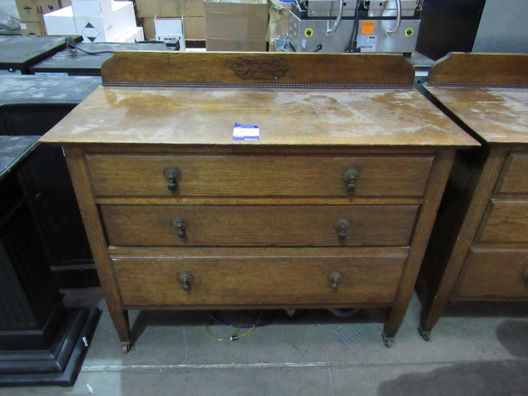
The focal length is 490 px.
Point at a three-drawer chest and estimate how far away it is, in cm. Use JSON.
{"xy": [256, 191], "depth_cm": 134.3}
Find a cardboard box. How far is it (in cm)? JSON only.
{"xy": [235, 45], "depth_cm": 299.3}
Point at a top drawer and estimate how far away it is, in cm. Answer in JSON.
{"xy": [257, 176], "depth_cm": 131.8}
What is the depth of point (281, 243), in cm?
145.0
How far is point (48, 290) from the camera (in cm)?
160.6
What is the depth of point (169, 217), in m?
1.380
